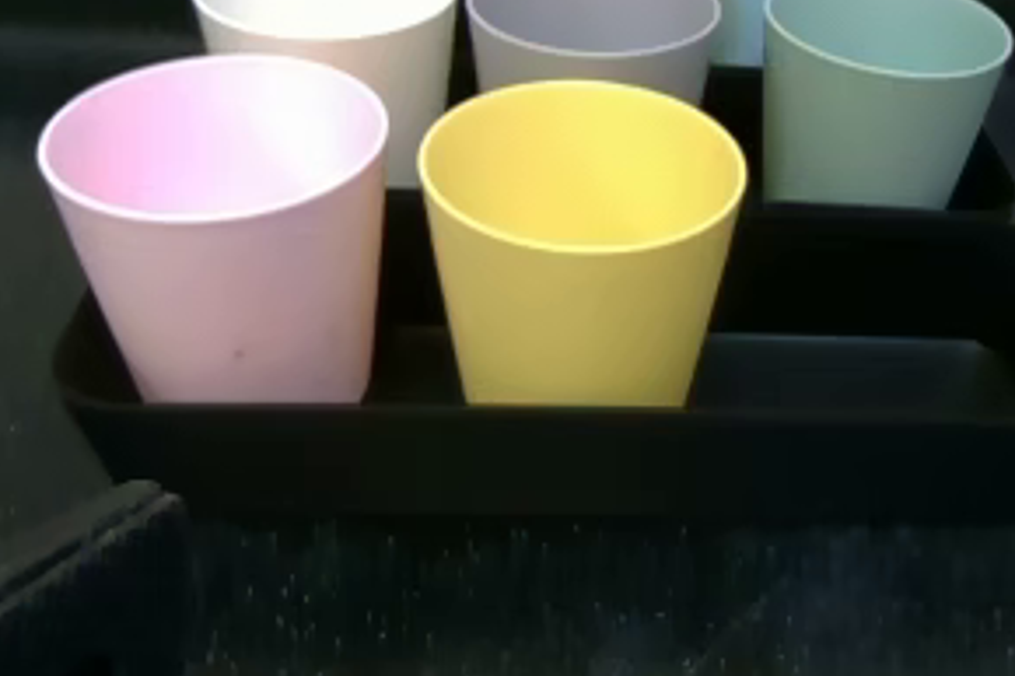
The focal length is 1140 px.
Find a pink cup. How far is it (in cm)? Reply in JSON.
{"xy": [222, 225], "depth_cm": 22.8}
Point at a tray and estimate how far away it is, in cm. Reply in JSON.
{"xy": [908, 383], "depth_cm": 33.2}
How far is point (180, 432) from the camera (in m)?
0.253
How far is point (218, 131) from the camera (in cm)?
27.7
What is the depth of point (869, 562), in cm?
27.8
